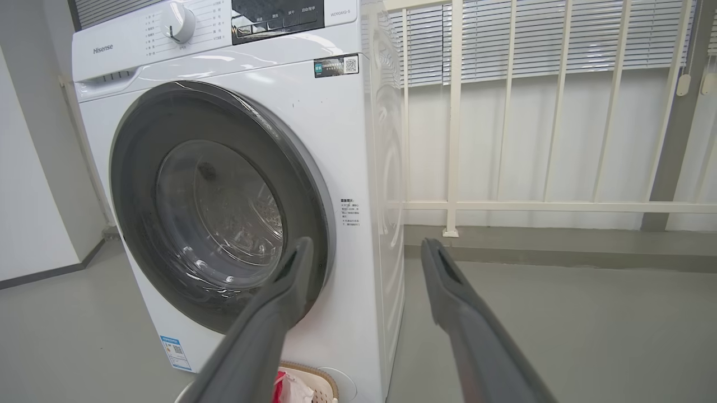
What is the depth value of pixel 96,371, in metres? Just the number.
0.766
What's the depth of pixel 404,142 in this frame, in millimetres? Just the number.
1231
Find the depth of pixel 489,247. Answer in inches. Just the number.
46.3
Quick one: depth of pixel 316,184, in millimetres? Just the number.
413
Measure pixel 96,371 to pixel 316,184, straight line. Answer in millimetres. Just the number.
948
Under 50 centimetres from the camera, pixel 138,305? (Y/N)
N.
